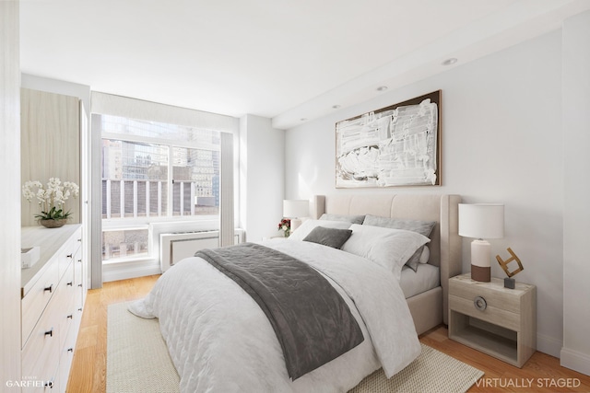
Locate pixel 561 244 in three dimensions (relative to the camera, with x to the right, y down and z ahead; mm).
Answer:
(1996, 358, 2102)

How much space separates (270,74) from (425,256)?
2.57 meters

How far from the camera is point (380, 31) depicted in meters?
2.40

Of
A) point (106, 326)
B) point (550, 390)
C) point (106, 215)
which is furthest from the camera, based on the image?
point (106, 215)

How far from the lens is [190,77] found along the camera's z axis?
3.30 metres

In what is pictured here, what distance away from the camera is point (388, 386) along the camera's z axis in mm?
1799

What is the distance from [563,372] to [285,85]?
3678 millimetres

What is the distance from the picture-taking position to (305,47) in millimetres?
2670

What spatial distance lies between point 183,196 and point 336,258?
3327mm

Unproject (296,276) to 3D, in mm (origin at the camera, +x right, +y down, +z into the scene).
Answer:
(9, 543, 1904)

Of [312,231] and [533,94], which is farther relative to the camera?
[312,231]

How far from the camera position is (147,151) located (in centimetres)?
446

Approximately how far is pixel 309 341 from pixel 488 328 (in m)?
1.94

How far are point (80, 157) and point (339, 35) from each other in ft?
9.45

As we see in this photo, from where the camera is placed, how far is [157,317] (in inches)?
110

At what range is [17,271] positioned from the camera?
854 mm

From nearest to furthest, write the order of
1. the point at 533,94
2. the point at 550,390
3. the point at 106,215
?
the point at 550,390, the point at 533,94, the point at 106,215

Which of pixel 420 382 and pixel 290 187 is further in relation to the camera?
pixel 290 187

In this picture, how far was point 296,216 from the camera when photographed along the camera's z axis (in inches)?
168

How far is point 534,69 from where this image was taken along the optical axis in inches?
88.1

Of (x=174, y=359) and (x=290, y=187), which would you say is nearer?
(x=174, y=359)

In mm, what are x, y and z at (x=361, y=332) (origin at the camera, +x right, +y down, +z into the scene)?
(415, 847, 1745)

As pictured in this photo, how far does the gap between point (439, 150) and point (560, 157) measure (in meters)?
0.92
